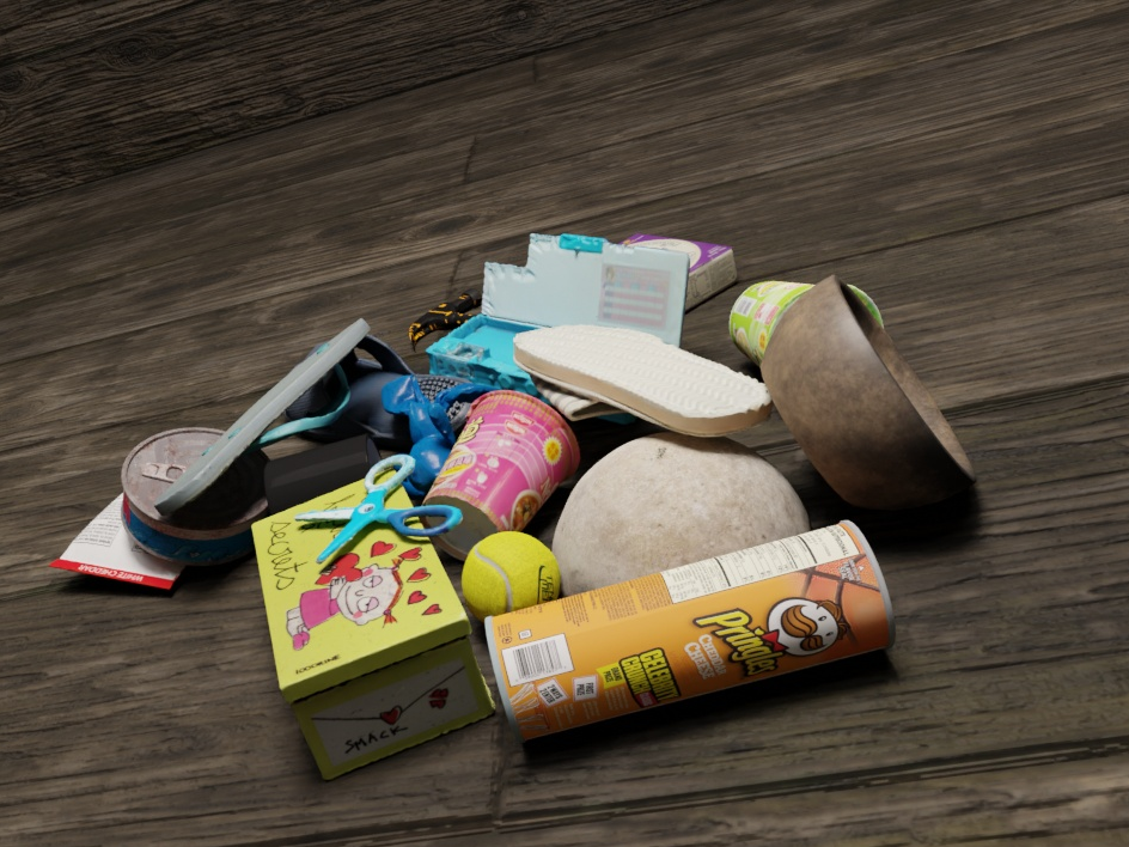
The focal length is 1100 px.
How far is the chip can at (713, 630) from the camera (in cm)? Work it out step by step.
Edges: (496, 681), (886, 583)
Real size across the view ≈ 23.1 cm
Size in the image = √((886 - 496)² + (681 - 583)²) = 402 px
Depth = focal length · real size / size in the image = 1100 · 23.1 / 402 = 63.2 cm
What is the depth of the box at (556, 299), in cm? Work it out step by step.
Edges: (435, 342), (679, 341)
Real size across the view ≈ 22.7 cm
Size in the image = √((679 - 435)² + (342 - 341)²) = 244 px
Depth = focal length · real size / size in the image = 1100 · 22.7 / 244 = 102.3 cm
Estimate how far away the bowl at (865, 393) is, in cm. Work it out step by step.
Edges: (800, 295), (942, 501)
Real size across the view ≈ 16.5 cm
Size in the image = √((942 - 800)² + (501 - 295)²) = 250 px
Depth = focal length · real size / size in the image = 1100 · 16.5 / 250 = 72.6 cm
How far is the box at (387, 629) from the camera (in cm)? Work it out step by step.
Edges: (311, 498), (411, 747)
Real size across the view ≈ 18.2 cm
Size in the image = √((411 - 311)² + (747 - 498)²) = 268 px
Depth = focal length · real size / size in the image = 1100 · 18.2 / 268 = 74.7 cm
